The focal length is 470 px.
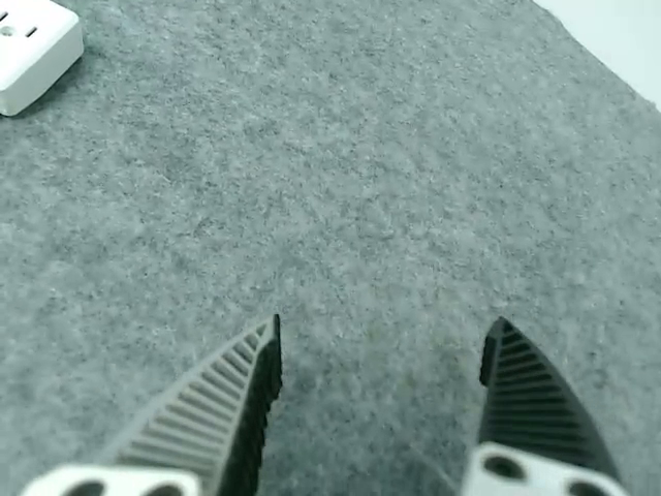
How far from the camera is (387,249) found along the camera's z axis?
22.3cm

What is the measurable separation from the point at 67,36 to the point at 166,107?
46 mm

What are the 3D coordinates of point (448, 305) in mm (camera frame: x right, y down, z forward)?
(57, 27, 221)

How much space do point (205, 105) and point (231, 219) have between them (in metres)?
0.062

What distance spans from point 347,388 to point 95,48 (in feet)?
0.628

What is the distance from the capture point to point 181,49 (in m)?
0.235

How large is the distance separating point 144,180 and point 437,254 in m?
0.141

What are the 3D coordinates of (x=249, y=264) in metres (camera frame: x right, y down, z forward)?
(-0.033, 0.006, 0.196)

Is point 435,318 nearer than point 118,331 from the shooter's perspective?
No

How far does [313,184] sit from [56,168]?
108 millimetres

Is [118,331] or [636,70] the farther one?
[636,70]

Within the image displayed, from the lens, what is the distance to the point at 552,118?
1.062ft

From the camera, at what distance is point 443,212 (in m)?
0.247

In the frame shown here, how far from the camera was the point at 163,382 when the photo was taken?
6.46 inches

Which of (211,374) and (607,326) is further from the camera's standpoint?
(607,326)

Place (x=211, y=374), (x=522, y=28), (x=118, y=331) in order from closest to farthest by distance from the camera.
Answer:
(x=211, y=374) < (x=118, y=331) < (x=522, y=28)

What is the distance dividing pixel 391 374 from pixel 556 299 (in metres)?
0.110

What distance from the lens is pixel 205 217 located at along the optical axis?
198 mm

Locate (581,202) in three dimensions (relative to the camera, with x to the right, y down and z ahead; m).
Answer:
(0.159, -0.030, 0.293)

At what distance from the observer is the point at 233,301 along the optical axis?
18.6 centimetres

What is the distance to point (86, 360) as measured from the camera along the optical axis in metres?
0.159

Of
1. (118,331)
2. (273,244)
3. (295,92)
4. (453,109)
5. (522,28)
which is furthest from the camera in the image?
(522,28)

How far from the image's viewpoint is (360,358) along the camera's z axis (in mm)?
194
